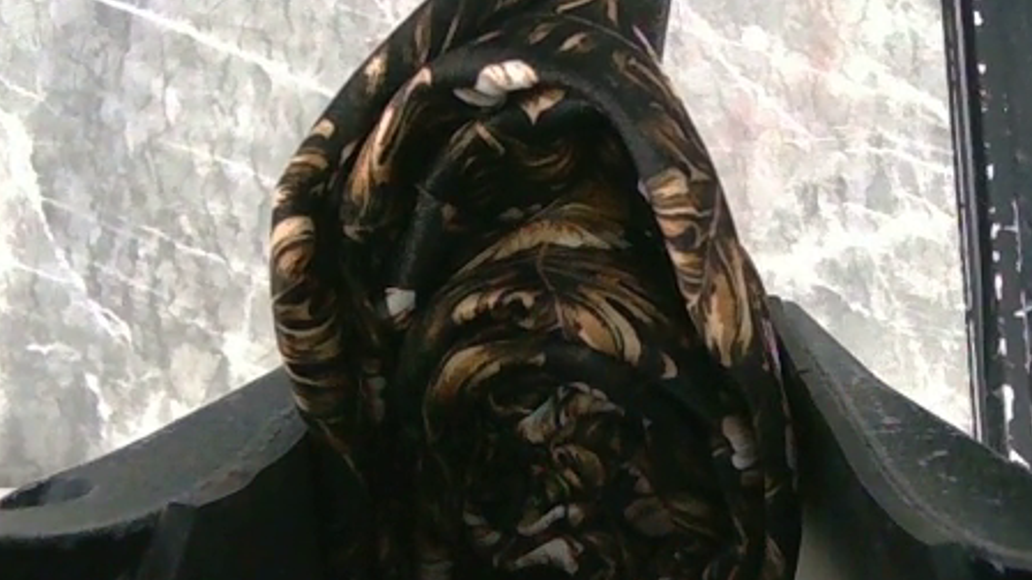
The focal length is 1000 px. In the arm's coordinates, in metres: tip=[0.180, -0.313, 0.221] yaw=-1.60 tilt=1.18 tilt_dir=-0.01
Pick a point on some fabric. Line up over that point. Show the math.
Fabric: at (530, 346)
Spot straight below the gripper: (599, 318)
Offset right in the image ≈ -0.003 m
Offset up in the image ≈ -0.012 m
Image right, in the arm's axes = (cos(yaw), sin(yaw)) = (cos(-1.60), sin(-1.60)) = (-0.029, -1.000)
Image up, in the arm's axes = (-sin(yaw), cos(yaw)) = (1.000, -0.029)
Move = offset right · image right + offset up · image up = -0.003 · (-0.029, -1.000) + (-0.012) · (1.000, -0.029) = (-0.012, 0.003) m
New position = tip + move = (0.180, -0.313) + (-0.012, 0.003) = (0.168, -0.310) m
Distance to move = √((-0.012)² + 0.003²) = 0.012 m
Already lined up (within 0.02 m)? 0.012 < 0.02, so yes
